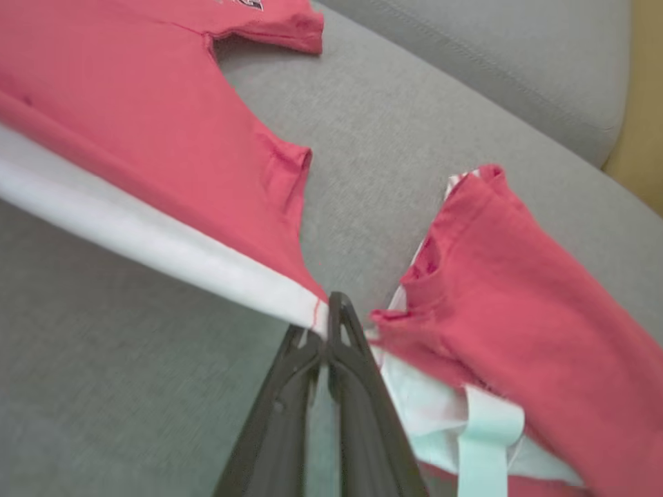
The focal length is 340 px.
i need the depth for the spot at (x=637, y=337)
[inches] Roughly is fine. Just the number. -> 8
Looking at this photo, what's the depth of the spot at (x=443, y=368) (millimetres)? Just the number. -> 160
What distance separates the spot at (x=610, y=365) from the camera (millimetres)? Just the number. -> 183
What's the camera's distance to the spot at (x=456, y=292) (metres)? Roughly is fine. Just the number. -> 0.17
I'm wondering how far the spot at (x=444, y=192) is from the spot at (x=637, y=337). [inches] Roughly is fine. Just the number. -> 6
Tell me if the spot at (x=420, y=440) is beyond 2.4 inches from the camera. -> Yep
